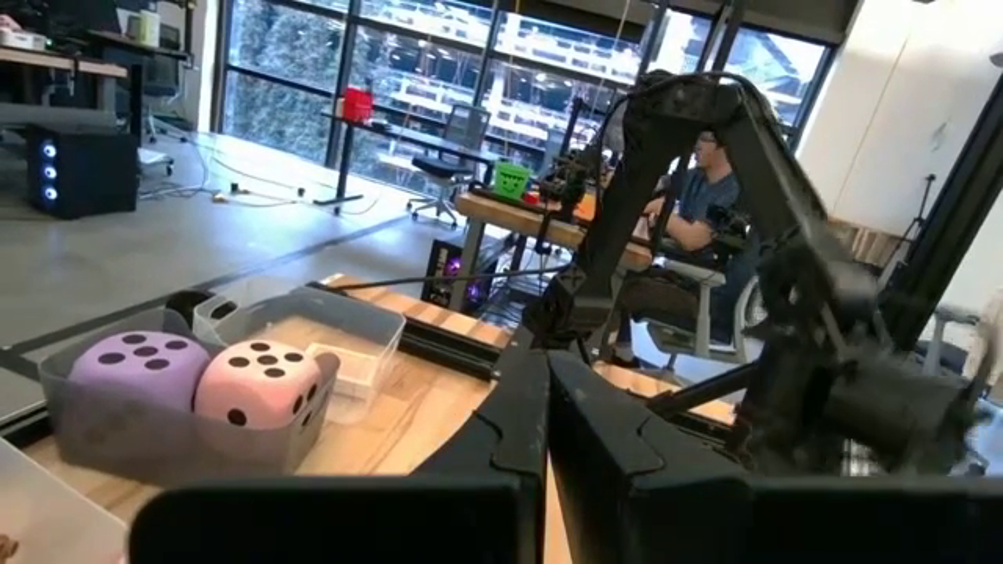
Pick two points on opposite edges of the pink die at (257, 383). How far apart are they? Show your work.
True size ≈ 8.8 cm
Edge pixels: (206, 371), (312, 397)
Size in the image = √((312 - 206)² + (397 - 371)²) = 109 px
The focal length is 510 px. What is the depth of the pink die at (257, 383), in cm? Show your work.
Distance = focal length × true size / size in the image = 510 × 8.8 / 109 = 41.2 cm
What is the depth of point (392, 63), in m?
4.686
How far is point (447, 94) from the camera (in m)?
4.622
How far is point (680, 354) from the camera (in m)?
2.278
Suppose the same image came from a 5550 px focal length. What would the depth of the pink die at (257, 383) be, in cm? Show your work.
Distance = focal length × true size / size in the image = 5550 × 8.8 / 109 = 448.1 cm
